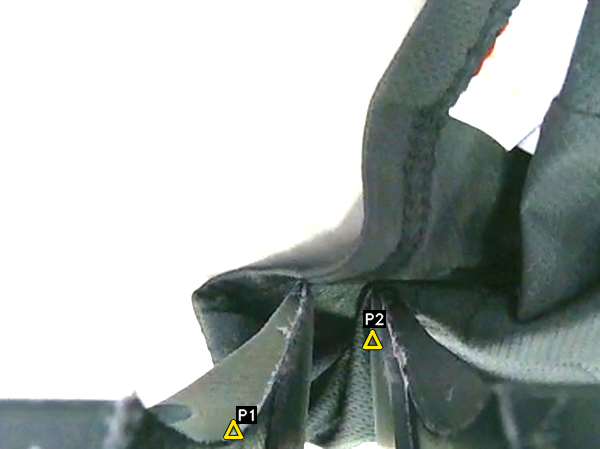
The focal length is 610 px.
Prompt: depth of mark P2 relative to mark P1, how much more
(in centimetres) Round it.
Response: 6cm.

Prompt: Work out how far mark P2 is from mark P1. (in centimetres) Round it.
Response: 7cm.

